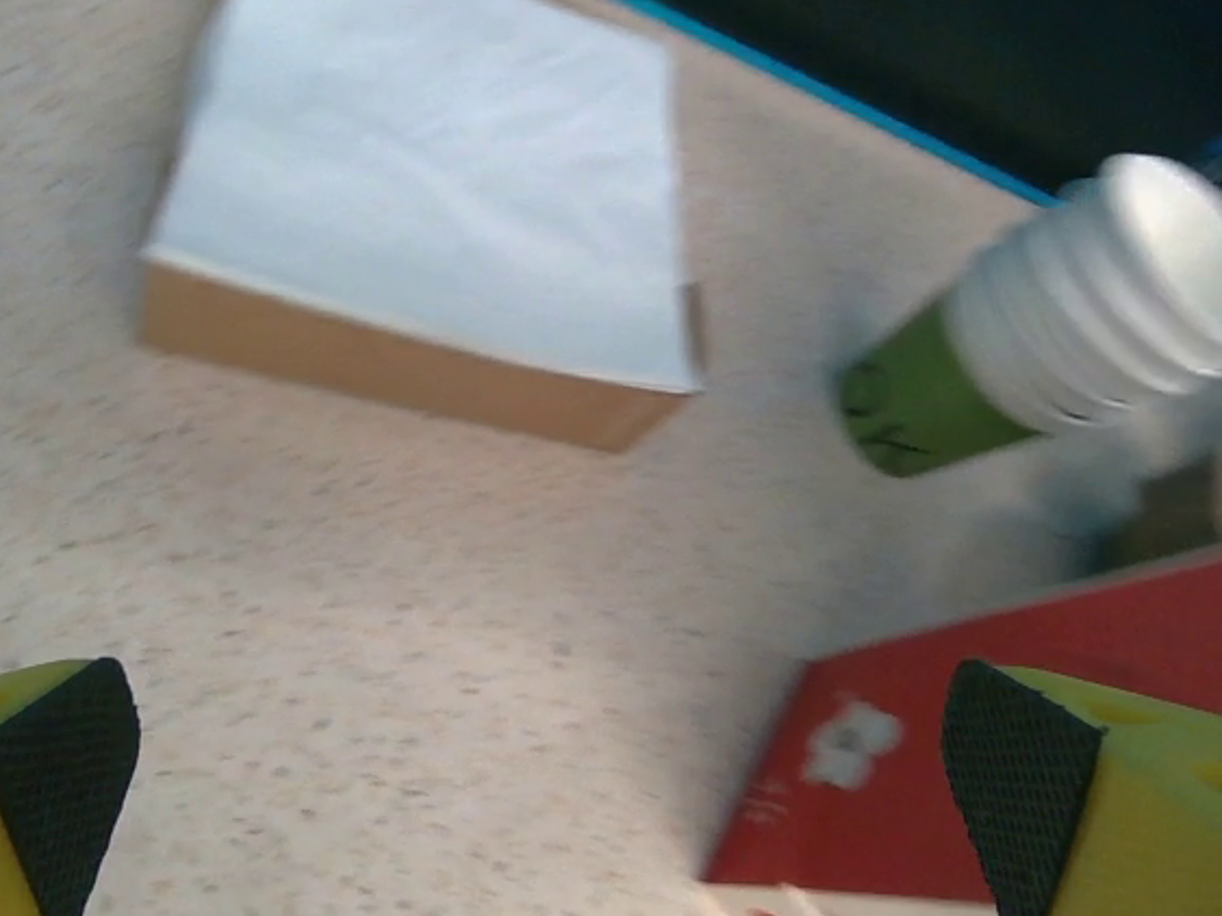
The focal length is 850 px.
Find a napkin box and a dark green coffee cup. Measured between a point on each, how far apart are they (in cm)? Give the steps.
Napkin box: at (422, 163), depth ≈ 32.7 cm
Dark green coffee cup: at (930, 398), depth ≈ 37.4 cm
Difference in the image plane ≈ 23.8 cm
Depth difference = 37.4 − 32.7 = 4.7 cm
Straight-line distance = √(difference in the image plane² + depth difference²) = √(23.8² + 4.7²) = 24.3 cm
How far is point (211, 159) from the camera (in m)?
0.289
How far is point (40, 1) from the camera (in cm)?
35.6
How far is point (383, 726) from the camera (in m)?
0.286
